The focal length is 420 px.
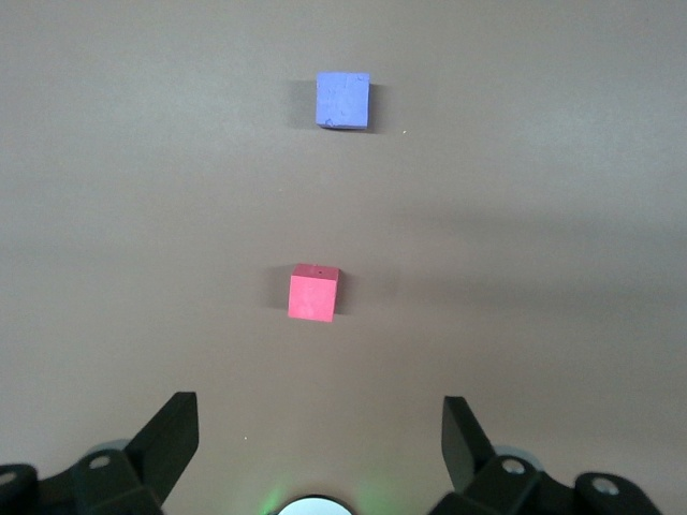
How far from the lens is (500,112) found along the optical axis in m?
0.537

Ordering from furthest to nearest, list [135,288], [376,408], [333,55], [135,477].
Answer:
[376,408] > [135,288] > [333,55] > [135,477]

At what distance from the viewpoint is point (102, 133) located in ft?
1.830

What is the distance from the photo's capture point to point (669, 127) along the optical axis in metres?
0.536

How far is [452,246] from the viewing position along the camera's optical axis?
58.4 centimetres

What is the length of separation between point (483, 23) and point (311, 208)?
31.8 centimetres

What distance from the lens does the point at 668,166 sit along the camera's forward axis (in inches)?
21.59

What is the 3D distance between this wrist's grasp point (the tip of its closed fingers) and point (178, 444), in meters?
0.053

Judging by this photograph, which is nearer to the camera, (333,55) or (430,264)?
(333,55)

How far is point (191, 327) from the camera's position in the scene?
62.6 centimetres

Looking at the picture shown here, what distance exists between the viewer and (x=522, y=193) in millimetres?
563

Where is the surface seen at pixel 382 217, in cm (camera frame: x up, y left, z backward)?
(6.2, -4.9, -57.6)

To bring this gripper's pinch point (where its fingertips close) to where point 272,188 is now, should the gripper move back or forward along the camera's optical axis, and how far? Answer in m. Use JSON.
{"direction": "forward", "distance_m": 0.406}

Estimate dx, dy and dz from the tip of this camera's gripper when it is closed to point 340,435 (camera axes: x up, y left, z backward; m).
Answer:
(-0.216, -0.001, -0.502)

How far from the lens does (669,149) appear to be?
0.543m

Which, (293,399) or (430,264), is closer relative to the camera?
(430,264)

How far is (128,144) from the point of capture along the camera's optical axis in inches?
22.06

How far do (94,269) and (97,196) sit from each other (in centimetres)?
10.8

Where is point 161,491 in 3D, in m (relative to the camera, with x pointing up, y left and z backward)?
(-0.069, 0.055, -0.123)

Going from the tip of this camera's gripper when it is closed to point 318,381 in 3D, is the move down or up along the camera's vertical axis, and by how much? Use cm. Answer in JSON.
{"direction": "down", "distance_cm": 12.2}

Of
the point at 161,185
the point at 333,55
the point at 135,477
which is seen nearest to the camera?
the point at 135,477

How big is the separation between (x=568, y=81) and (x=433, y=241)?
0.266 metres

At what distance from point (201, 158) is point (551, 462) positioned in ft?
2.336

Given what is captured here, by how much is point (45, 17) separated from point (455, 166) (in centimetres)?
55.9

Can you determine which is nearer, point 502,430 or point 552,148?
point 552,148

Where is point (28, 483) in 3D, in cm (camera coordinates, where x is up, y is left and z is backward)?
(-5.2, 7.4, -9.7)

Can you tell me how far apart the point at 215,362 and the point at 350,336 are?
0.701ft
